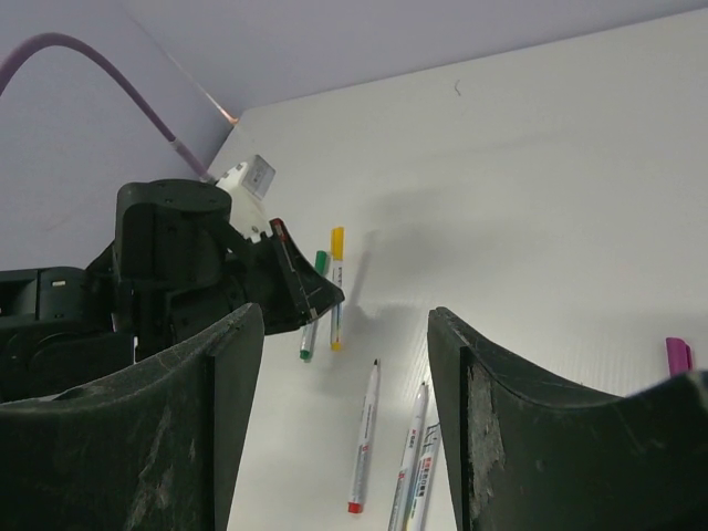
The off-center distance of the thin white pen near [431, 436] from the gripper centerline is 6.1 centimetres to the right.
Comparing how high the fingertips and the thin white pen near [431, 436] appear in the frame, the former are higher.
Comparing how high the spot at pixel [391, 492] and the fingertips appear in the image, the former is lower.
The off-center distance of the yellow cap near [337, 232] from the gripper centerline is 2.9 centimetres to the left.
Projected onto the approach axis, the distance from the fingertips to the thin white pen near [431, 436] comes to 3.5 centimetres.
